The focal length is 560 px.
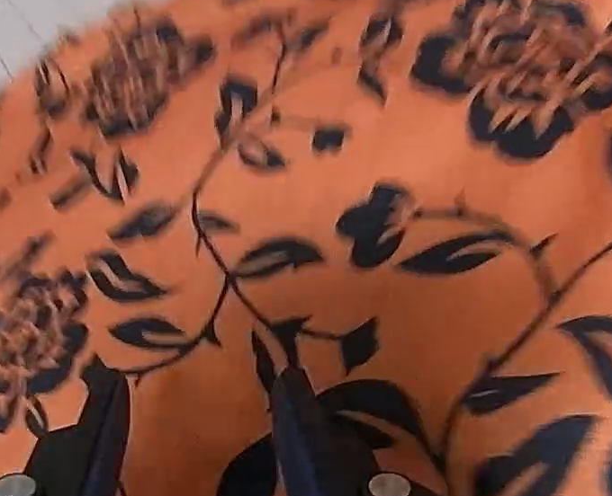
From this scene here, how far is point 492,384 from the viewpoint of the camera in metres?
0.123

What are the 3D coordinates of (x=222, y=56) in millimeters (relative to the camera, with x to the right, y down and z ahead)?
(-33, -81, 223)

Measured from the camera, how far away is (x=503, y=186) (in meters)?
0.145

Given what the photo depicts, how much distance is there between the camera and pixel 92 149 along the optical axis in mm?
226

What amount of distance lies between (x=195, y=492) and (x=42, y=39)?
34.3 cm

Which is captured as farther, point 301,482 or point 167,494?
point 167,494

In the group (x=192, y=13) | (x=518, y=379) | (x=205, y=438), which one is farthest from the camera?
(x=192, y=13)

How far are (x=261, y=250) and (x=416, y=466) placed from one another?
7.9 centimetres

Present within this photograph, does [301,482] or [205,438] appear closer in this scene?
[301,482]

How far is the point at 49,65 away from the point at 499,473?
30.1cm

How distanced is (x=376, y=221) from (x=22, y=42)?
34.3 cm

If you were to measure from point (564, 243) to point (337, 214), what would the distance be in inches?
2.58

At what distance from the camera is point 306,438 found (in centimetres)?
8.7

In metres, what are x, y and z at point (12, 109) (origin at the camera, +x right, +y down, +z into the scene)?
(-0.164, -0.080, 0.275)

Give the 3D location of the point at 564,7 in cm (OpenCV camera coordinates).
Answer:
(9.2, -7.9, 16.2)

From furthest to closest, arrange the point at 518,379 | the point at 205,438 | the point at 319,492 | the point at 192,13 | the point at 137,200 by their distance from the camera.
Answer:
the point at 192,13
the point at 137,200
the point at 205,438
the point at 518,379
the point at 319,492

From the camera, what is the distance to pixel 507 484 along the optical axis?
0.366 ft

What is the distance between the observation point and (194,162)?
0.639 ft

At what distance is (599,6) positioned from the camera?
156 millimetres

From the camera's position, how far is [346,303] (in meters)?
0.148

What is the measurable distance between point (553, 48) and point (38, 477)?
0.589 ft

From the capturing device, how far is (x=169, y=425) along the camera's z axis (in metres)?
0.150

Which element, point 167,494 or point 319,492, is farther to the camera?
point 167,494
